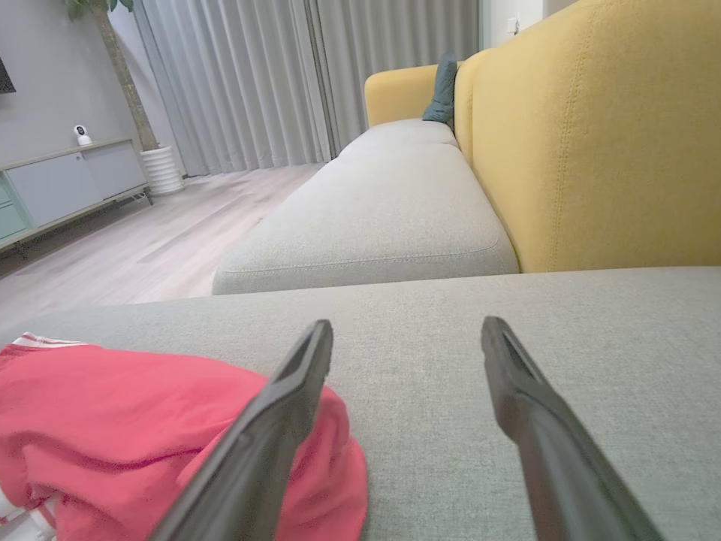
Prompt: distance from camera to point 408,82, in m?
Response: Point 408,82 sits about 2.60 metres away.

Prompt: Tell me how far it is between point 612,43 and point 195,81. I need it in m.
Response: Roughly 4.11 metres.

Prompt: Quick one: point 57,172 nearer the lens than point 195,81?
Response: Yes

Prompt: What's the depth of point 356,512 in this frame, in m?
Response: Around 0.18 metres.

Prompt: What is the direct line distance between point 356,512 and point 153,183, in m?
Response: Roughly 3.65 metres.

